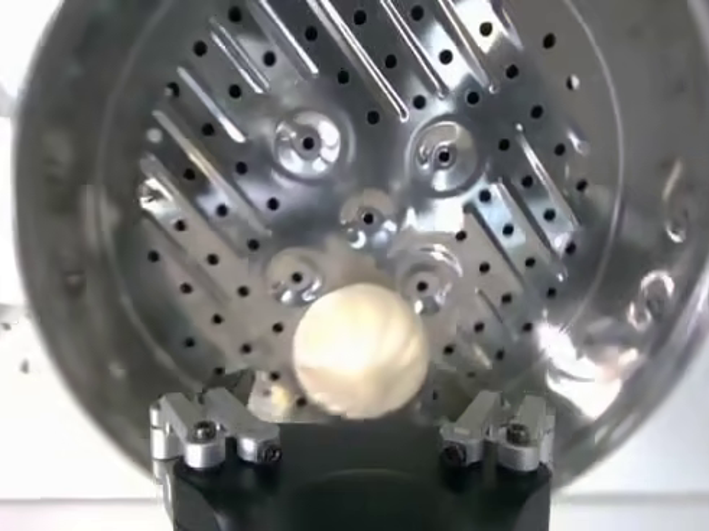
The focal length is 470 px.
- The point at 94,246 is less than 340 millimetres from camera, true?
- yes
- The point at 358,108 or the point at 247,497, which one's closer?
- the point at 247,497
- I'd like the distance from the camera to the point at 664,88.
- ~224 millimetres
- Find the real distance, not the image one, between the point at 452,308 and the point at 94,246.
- ~197 millimetres
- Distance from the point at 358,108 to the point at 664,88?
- ~140 millimetres
